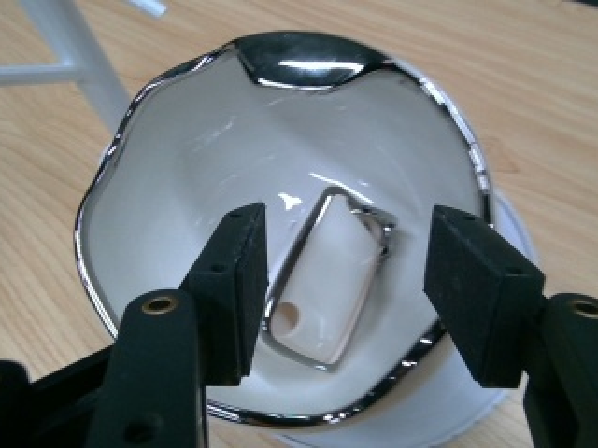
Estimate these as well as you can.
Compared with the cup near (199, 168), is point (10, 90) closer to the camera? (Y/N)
N
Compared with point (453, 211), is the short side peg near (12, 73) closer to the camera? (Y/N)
N
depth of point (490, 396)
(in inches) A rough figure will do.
~6 in
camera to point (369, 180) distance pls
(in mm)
~163 mm
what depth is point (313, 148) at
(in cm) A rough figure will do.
~17 cm
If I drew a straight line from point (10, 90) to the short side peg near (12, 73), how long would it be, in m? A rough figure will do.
~0.21 m
